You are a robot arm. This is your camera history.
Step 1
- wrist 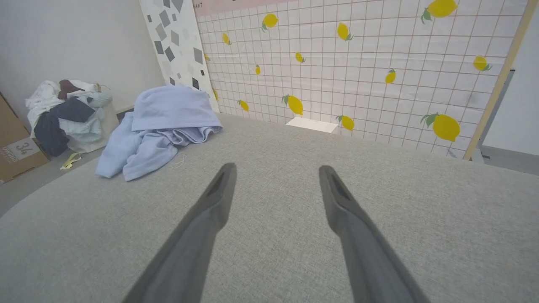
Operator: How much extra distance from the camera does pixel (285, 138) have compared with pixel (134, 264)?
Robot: Approximately 19.0 centimeters
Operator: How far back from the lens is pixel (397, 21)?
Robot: Approximately 63.2 centimeters
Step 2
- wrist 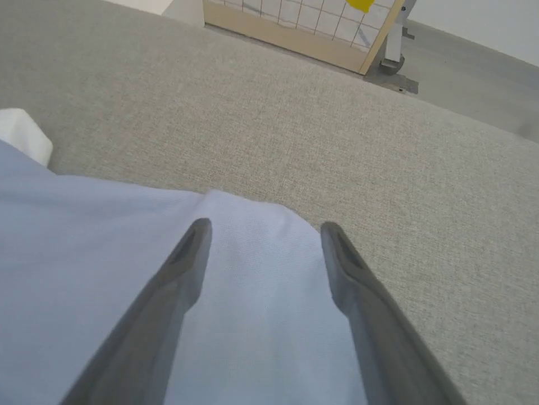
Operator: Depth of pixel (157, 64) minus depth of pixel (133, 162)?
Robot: Approximately 4.2 centimeters
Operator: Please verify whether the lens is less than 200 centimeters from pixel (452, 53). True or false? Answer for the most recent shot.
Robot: True
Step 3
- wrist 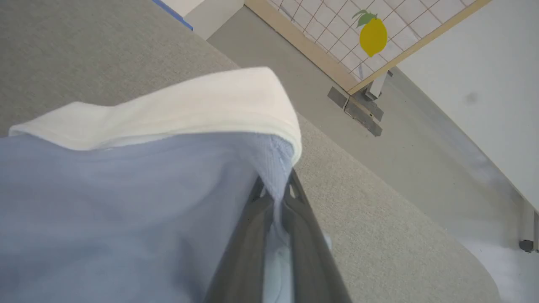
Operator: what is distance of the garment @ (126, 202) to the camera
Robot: Approximately 14.1 centimeters
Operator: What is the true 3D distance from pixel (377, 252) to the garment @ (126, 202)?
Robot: Approximately 24.2 centimeters
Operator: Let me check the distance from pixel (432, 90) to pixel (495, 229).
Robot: Approximately 71.3 centimeters
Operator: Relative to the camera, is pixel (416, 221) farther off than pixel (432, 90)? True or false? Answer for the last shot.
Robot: False
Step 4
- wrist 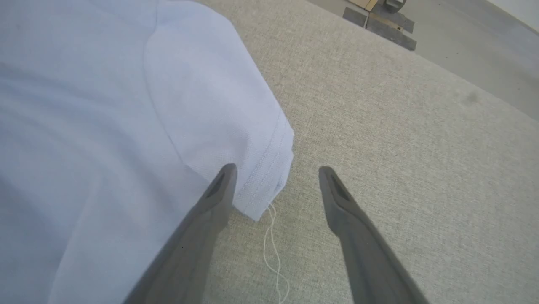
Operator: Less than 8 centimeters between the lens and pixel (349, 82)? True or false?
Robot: False
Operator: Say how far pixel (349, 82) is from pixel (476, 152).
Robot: Approximately 13.4 centimeters
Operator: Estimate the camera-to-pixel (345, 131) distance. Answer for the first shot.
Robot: Approximately 89.2 centimeters
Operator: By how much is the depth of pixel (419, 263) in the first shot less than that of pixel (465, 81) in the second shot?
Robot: 63.1 centimeters
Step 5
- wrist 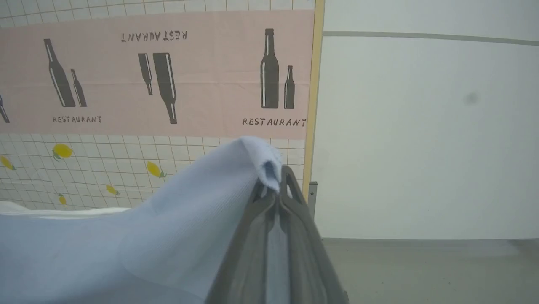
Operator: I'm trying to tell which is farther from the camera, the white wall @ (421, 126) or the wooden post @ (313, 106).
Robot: The white wall
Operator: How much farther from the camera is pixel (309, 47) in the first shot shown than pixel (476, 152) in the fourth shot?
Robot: 64.5 centimeters
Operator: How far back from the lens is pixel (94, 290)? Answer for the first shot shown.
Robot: Approximately 19.2 centimeters
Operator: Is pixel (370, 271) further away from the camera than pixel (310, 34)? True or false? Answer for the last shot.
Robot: True
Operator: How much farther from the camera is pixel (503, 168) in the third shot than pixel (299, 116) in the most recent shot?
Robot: 29.2 centimeters
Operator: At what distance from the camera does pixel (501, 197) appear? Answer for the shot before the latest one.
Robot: Approximately 17.7 centimeters
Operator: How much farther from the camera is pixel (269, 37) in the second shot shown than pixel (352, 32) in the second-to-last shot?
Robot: 55.2 centimeters
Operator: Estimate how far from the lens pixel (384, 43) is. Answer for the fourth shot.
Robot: Approximately 19.8 centimeters
